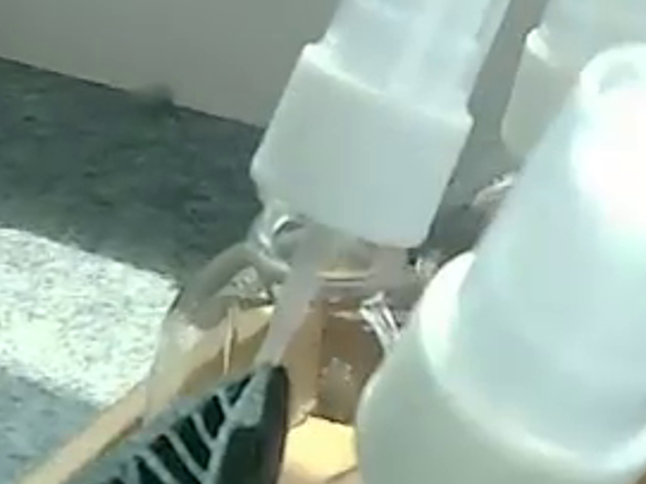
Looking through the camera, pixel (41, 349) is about 10.8 inches away.
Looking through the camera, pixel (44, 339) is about 11.0 inches away.
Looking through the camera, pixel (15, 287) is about 11.7 inches away.
